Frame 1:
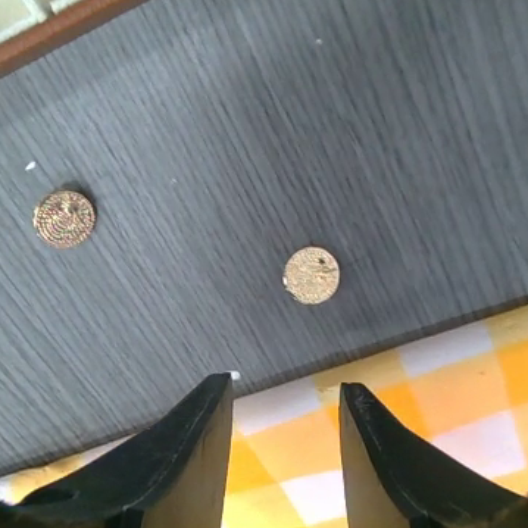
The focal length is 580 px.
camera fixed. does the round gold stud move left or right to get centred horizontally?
right

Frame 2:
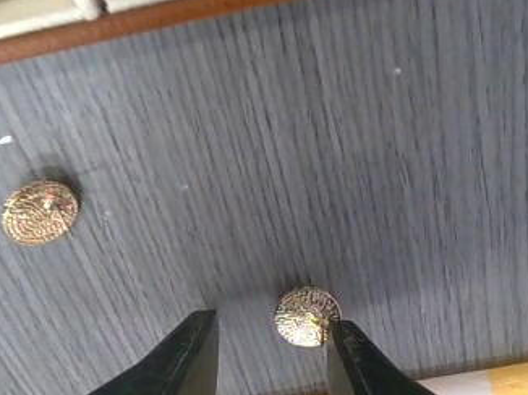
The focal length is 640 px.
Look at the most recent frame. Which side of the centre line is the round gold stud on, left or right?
left

